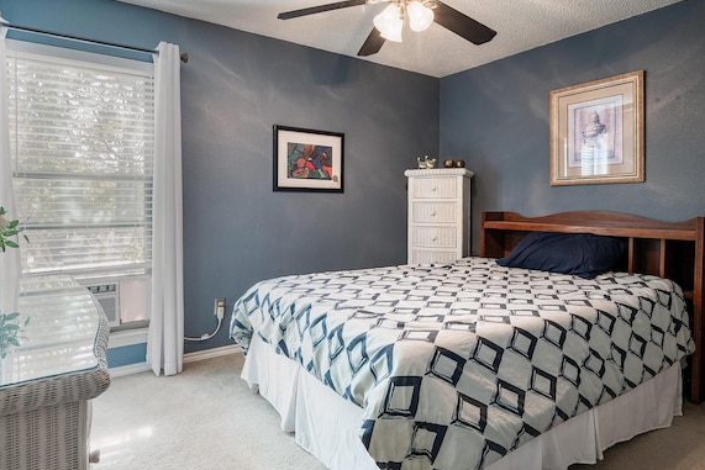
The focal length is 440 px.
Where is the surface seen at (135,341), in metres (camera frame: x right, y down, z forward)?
(-1.55, 0.76, 3.12)

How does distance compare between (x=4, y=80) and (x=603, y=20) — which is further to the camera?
(x=603, y=20)

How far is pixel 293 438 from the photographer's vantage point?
7.24ft

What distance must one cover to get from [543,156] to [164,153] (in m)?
3.08

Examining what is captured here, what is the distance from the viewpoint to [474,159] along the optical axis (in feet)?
14.6

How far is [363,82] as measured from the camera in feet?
13.9

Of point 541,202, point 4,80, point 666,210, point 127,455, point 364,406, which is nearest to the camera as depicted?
point 364,406

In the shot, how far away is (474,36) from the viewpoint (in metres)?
2.51

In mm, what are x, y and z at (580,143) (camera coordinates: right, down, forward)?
(1842, -735, 3566)

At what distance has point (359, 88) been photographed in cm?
421

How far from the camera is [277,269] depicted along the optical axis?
3763 millimetres

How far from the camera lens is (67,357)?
0.98 meters

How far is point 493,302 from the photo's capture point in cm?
209

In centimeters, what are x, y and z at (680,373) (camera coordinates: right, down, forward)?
(189, 80, 251)

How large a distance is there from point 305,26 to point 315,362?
268 centimetres

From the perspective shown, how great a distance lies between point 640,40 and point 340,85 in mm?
2360

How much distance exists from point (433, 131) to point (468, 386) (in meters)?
3.73

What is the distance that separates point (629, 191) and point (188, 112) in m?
3.34

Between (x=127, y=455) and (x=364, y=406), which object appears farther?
(x=127, y=455)

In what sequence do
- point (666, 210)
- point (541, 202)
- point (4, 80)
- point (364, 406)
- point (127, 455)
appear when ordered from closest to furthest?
point (364, 406) < point (127, 455) < point (4, 80) < point (666, 210) < point (541, 202)

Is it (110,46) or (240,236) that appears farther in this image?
(240,236)

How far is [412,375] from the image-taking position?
1417 millimetres

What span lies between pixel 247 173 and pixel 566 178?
8.63 feet
